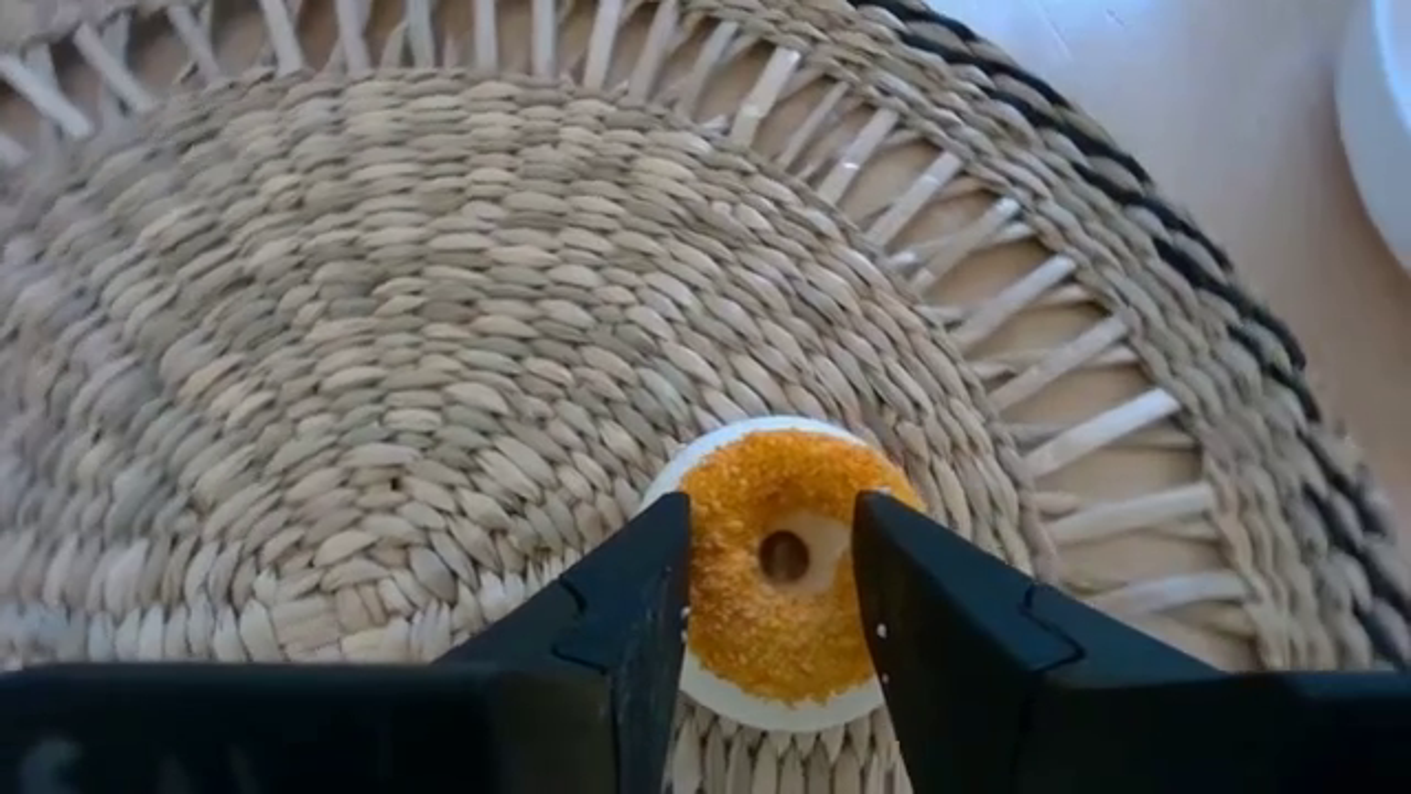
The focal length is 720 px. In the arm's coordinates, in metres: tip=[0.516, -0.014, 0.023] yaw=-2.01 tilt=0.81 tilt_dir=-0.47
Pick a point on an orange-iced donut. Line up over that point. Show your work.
Orange-iced donut: pixel (777, 486)
Going straight down, the gripper lands at: (771, 545)
Gap right in the image: about 0.001 m
Gap up in the image: about 0.009 m
Image right, in the arm's axes = (cos(yaw), sin(yaw)) = (cos(-2.01), sin(-2.01)) = (-0.425, -0.905)
Image up, in the arm's axes = (-sin(yaw), cos(yaw)) = (0.905, -0.425)
Move = gap right * image right + gap up * image up = 0.001 * (-0.425, -0.905) + 0.009 * (0.905, -0.425) = (0.008, -0.005) m
New position = tip + move = (0.516, -0.014) + (0.008, -0.005) = (0.524, -0.019) m
Distance to move = sqrt(0.008^2 + (-0.005)^2) = 0.009 m
Lined up already (within 0.02 m)? 0.009 < 0.02, so yes
